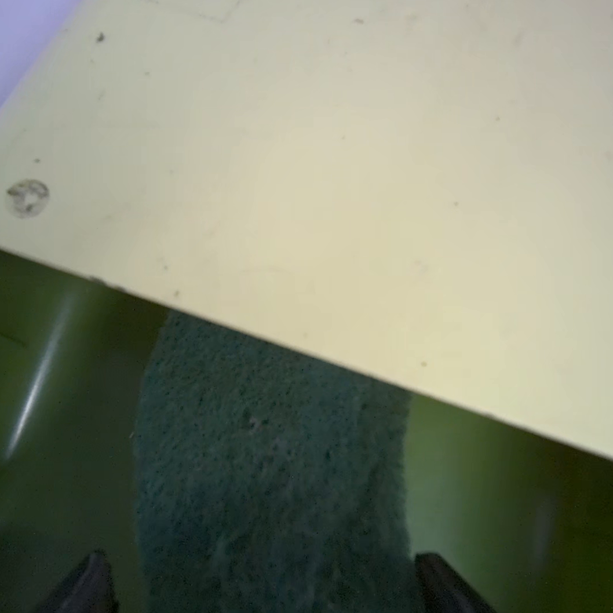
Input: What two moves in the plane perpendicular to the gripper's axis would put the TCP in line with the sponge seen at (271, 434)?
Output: right: 0.3 centimeters; up: 2.4 centimeters
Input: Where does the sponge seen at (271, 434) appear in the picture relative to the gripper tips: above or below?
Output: above
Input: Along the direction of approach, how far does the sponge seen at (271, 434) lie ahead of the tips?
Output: approx. 1.4 centimeters
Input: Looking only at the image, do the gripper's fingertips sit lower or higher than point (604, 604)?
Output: higher
